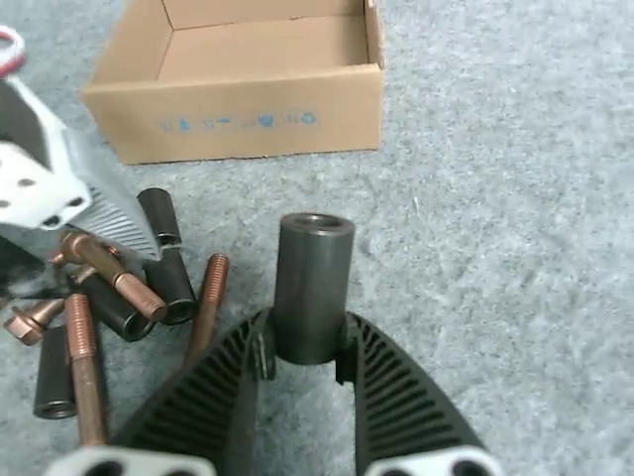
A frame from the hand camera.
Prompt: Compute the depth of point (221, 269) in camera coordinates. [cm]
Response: Approximately 20.9 centimetres.

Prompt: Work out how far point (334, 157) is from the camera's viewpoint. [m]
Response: It's 0.250 metres away.

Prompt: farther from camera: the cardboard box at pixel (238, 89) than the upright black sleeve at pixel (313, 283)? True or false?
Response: true

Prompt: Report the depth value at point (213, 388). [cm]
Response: About 9.3 centimetres from the camera.

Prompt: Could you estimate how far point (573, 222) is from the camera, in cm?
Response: Around 21.3 centimetres.

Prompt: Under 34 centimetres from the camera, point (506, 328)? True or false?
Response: true

